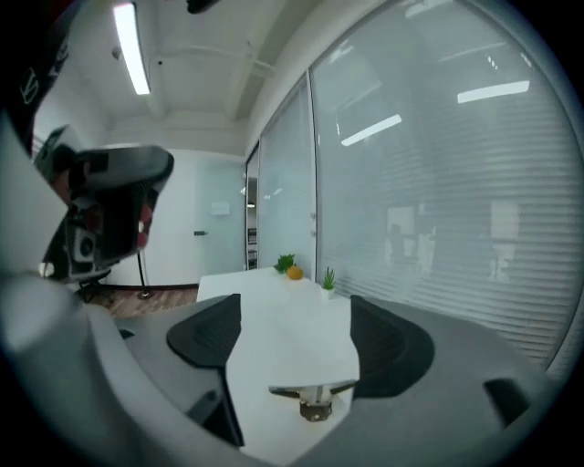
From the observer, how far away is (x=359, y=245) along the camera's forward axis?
545 mm

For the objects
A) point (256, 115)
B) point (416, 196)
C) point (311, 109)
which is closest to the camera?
point (416, 196)

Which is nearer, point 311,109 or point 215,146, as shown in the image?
point 311,109

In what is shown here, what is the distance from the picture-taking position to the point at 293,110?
38.27 inches

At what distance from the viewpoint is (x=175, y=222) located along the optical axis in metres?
1.950

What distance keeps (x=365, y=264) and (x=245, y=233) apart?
2343mm

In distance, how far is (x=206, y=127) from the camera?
7.091 ft

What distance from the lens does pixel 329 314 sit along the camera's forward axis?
45.2 centimetres

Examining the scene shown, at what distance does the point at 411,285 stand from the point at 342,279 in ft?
1.005

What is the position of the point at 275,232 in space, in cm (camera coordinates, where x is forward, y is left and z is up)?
(125.1, 16.1, -1.0)

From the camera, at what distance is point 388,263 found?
43.4 centimetres

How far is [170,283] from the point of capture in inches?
74.39

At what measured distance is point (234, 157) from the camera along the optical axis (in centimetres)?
239.3

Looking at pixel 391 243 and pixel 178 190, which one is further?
pixel 178 190

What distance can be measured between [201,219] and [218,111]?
7.900ft

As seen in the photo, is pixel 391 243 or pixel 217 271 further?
pixel 217 271

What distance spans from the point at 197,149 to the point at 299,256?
2.853m

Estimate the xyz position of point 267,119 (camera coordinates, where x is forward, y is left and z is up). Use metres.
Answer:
(1.446, 0.314, 1.419)

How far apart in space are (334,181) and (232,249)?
2.294 metres

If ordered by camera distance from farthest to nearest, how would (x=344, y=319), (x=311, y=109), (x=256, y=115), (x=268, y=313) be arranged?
(x=256, y=115), (x=311, y=109), (x=268, y=313), (x=344, y=319)

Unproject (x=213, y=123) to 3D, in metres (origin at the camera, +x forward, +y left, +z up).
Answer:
(2.224, 1.653, 2.263)

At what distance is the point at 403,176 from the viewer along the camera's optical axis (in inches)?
14.77

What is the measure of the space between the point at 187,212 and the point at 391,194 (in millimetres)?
2722
